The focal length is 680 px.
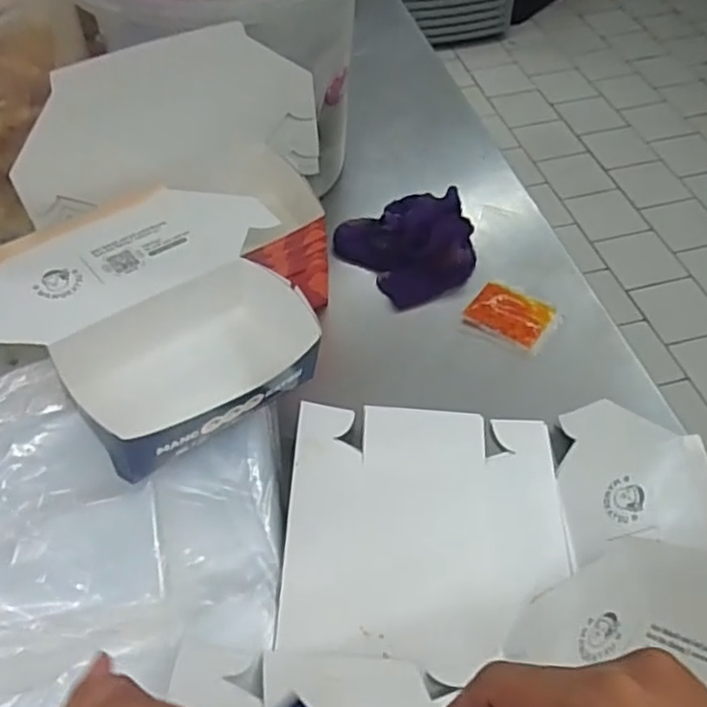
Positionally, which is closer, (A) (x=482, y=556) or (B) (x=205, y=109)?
(A) (x=482, y=556)

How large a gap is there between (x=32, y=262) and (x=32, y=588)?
0.254 metres

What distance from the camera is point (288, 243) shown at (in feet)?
2.041

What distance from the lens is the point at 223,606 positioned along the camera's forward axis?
48.0cm

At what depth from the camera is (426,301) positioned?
2.365ft

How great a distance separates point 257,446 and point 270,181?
0.282 m

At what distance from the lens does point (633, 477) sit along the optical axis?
0.534 meters

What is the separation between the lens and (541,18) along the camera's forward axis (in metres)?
2.364

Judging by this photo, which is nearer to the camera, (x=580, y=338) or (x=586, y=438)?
(x=586, y=438)

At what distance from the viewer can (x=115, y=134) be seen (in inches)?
22.22

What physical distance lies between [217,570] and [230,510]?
49 millimetres

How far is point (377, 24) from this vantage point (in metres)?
1.117

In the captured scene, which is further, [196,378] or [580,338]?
[580,338]

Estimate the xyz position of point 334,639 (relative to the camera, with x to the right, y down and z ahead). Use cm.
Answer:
(-1.4, 20.2, 48.2)

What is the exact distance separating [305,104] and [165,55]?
0.517ft

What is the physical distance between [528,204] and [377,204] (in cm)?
18.2

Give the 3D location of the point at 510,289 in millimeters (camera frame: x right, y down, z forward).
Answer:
(163, -66, 708)

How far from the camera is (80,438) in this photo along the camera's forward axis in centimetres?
53.6

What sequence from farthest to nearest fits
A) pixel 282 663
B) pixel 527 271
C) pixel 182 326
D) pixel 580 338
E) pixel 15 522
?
pixel 527 271
pixel 580 338
pixel 182 326
pixel 15 522
pixel 282 663

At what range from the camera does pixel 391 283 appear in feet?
2.362

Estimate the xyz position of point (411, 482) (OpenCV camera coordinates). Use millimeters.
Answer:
(50, 109, 578)

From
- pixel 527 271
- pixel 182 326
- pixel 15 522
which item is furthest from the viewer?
pixel 527 271

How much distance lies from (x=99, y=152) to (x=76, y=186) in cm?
4.3
